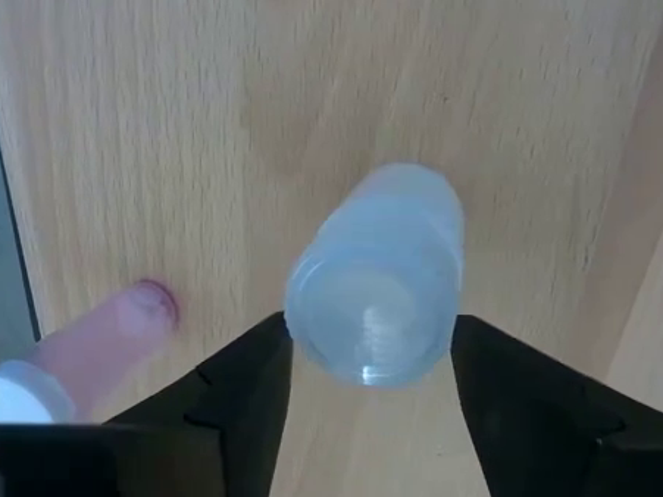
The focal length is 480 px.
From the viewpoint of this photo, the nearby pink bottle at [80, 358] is 13.5 cm away.
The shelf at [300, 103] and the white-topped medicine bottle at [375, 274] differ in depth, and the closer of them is the white-topped medicine bottle.
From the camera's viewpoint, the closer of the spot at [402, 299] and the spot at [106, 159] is the spot at [402, 299].
